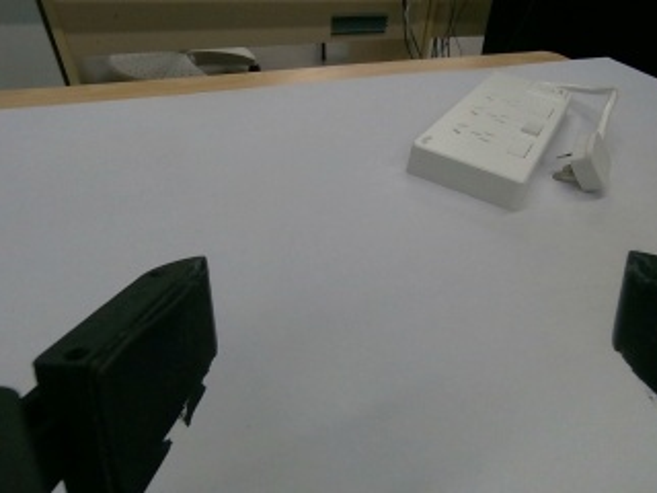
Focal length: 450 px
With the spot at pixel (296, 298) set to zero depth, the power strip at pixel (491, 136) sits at 0.10 meters.
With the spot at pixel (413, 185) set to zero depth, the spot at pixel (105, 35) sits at 0.96 meters.
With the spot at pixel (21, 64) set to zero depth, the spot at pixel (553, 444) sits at -1.04 meters.
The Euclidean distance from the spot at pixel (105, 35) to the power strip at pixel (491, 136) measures 1.30 meters.
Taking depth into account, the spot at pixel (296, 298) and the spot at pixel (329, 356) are 0.04 meters apart.
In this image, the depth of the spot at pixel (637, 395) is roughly 0.20 meters.
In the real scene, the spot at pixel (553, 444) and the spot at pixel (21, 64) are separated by 1.48 meters, point to point.
